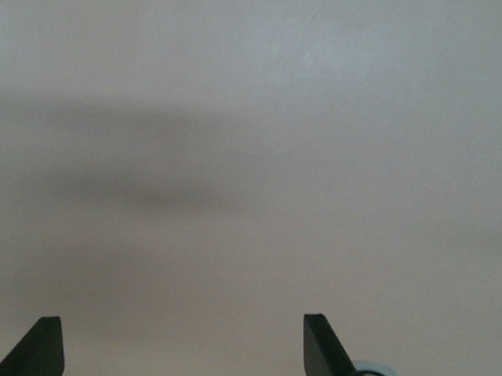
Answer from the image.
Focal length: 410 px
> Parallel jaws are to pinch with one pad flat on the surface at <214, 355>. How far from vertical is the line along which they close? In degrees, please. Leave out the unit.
0
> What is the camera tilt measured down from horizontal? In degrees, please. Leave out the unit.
75
